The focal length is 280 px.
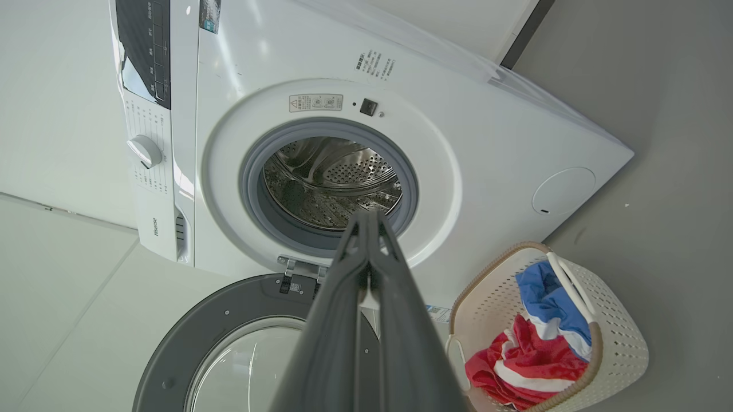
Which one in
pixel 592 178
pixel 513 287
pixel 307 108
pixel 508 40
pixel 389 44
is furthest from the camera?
pixel 508 40

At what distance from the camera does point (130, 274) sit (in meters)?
1.279

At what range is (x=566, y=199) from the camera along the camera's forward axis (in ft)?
1.722

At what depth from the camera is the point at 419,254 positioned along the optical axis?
2.099ft

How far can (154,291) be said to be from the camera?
1.244 metres

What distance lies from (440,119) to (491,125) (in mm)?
80

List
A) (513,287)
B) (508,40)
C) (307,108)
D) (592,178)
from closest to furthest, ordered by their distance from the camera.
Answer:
(307,108) → (592,178) → (513,287) → (508,40)

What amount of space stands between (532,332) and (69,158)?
190.8 cm

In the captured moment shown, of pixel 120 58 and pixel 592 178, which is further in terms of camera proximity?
pixel 592 178

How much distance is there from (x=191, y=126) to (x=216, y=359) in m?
0.425

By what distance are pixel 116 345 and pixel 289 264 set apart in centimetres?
93.6

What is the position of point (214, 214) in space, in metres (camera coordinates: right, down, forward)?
(-0.298, 0.021, 0.567)

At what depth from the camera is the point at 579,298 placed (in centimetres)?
37.4

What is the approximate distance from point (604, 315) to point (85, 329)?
1.586 m

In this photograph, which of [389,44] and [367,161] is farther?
[367,161]

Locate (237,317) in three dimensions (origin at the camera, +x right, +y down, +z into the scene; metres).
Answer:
(-0.253, 0.230, 0.567)

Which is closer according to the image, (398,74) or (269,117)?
(398,74)

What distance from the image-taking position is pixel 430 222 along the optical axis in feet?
1.907

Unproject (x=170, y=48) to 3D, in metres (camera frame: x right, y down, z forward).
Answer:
(-0.258, -0.209, 0.373)

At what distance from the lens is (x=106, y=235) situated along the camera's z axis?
1.403 m

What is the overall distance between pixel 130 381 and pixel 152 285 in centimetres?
42.6

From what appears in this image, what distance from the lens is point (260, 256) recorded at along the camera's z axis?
0.658m

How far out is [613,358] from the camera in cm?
34.5
